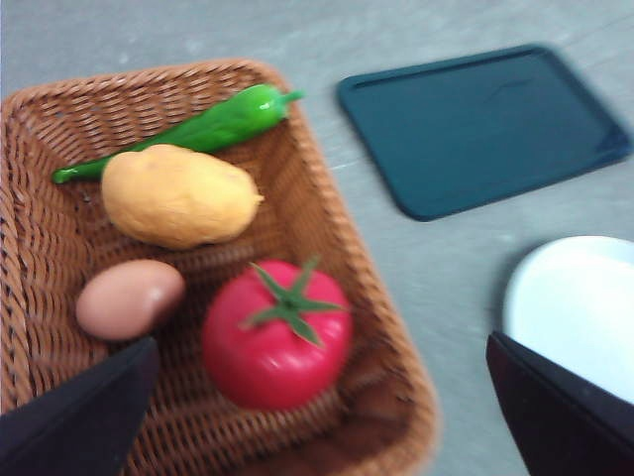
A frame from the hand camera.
Q1. In this image, is the red tomato @ [278, 336] narrower than 0.03 meters?
1) Yes
2) No
A1. 2

Q2. Guess how far the brown egg @ [130, 298] is from the lens.
1) 0.254 meters
2) 0.166 meters
A2. 1

Q3. Taking depth into account, what's the distance between the brown egg @ [130, 298] and the green pepper @ [199, 130]?
1) 0.128 meters
2) 0.262 meters
A3. 1

Q4. Which one is farther, camera-wise: the brown wicker basket @ [50, 228] or the red tomato @ [278, 336]?
1) the red tomato
2) the brown wicker basket
A4. 2

